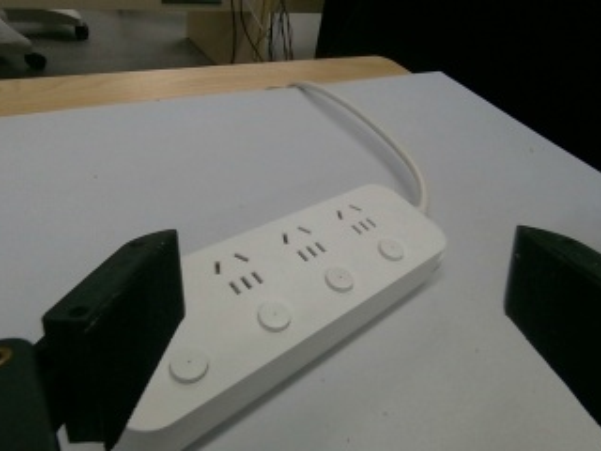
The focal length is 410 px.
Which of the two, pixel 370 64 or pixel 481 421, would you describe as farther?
pixel 370 64

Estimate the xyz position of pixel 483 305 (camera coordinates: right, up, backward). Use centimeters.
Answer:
(11.6, -5.1, -25.7)

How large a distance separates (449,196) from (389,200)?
99 mm

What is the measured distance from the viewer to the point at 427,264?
236mm

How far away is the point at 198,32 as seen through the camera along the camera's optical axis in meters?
1.865

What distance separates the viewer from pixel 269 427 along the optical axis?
0.582ft

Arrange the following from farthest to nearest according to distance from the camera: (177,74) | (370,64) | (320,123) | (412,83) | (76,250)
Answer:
1. (370,64)
2. (412,83)
3. (177,74)
4. (320,123)
5. (76,250)

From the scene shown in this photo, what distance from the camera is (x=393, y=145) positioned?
13.71 inches

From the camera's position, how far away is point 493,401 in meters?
0.210

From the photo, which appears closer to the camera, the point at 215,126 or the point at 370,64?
the point at 215,126

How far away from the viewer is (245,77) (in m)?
0.447

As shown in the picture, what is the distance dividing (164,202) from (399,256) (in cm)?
15.0

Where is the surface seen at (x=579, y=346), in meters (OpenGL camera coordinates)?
(0.053, -0.023, -0.076)

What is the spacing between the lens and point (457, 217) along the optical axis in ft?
1.047

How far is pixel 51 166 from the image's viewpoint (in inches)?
10.35

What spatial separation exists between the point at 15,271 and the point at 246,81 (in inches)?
12.21

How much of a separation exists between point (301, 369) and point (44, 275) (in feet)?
0.454

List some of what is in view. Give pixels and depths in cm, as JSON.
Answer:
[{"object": "strip", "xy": [308, 282], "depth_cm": 20.0}]
